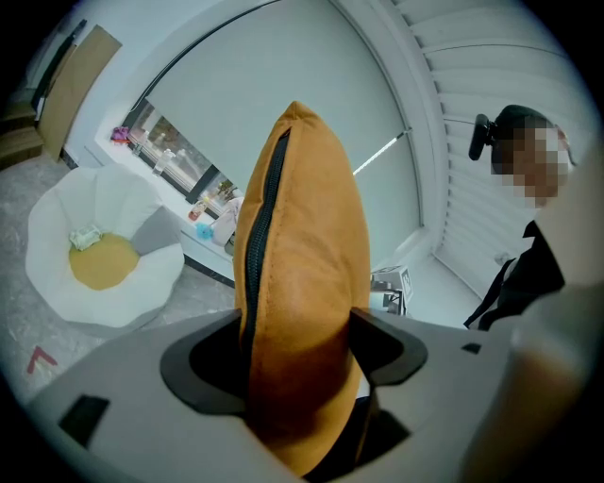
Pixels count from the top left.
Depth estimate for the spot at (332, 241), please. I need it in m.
0.088 meters
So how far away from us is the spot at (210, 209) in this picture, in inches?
45.8 inches
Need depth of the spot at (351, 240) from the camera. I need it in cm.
9.7 centimeters
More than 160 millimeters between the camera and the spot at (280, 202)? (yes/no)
no
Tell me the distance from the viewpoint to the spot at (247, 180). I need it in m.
1.045 meters
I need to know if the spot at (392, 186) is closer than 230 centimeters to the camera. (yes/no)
yes
